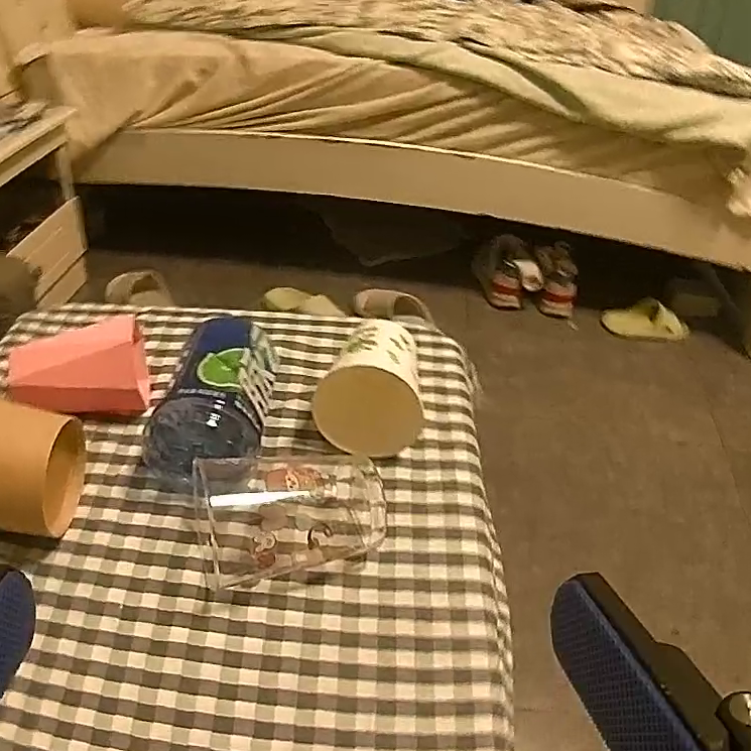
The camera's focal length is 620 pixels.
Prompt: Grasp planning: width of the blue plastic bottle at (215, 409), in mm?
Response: 61 mm.

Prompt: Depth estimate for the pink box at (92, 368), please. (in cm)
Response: 40.8 cm.

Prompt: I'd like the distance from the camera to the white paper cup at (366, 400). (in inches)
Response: 15.3 in.

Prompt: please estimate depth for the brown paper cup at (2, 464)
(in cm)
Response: 31.4 cm.

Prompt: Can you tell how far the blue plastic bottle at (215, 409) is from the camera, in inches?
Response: 14.1 in.

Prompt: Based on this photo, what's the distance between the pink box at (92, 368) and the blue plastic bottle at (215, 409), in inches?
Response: 4.2 in.

